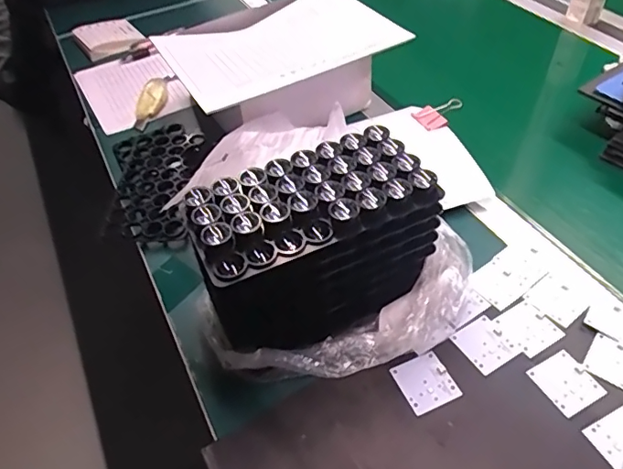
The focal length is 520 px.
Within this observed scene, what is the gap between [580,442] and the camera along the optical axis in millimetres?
407

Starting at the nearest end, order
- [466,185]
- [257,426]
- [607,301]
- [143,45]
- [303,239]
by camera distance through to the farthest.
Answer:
[303,239]
[257,426]
[607,301]
[466,185]
[143,45]

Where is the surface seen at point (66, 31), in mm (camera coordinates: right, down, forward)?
(-389, -321, 831)

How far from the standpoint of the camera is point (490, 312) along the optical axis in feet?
1.610

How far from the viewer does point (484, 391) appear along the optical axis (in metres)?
0.441

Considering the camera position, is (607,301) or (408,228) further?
(607,301)

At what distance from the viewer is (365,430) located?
427mm

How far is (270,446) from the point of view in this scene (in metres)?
0.424

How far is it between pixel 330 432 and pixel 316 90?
404mm

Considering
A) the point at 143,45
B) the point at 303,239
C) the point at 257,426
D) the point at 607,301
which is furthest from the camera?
the point at 143,45

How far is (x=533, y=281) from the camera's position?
509 mm

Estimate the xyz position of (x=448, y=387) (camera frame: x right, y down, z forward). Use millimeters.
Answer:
(117, 129, 445)

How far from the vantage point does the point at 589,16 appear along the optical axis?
2.810 ft

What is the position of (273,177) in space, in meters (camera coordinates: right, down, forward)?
(-0.031, -0.047, 0.426)

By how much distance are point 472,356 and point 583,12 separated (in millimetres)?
681

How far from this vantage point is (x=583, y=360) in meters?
0.451

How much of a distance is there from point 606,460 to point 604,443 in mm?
13

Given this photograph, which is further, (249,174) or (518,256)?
(518,256)

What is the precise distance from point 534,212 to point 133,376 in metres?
0.702

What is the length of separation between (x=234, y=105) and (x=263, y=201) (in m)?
0.224

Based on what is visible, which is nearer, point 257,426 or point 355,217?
point 355,217

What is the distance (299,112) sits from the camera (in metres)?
0.659

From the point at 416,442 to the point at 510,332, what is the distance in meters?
0.136
